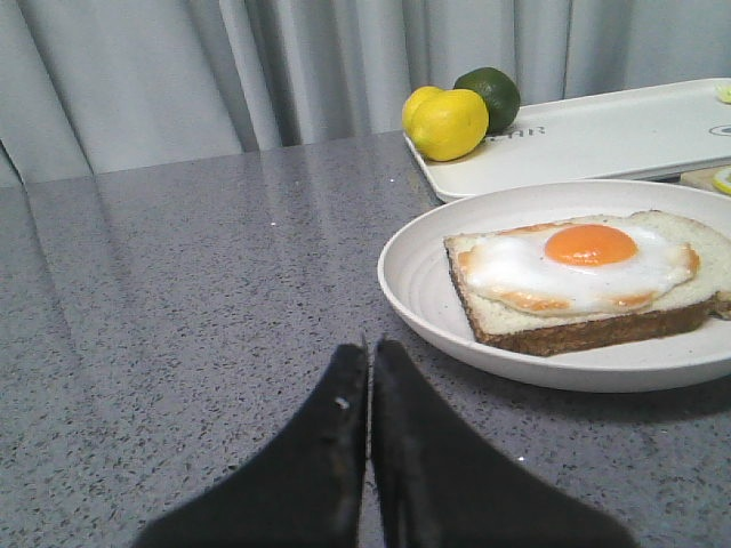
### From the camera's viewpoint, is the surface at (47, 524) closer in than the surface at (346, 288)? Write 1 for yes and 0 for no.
1

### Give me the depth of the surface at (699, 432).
Looks like 0.195 m.

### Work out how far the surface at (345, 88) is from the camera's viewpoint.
About 0.717 m.

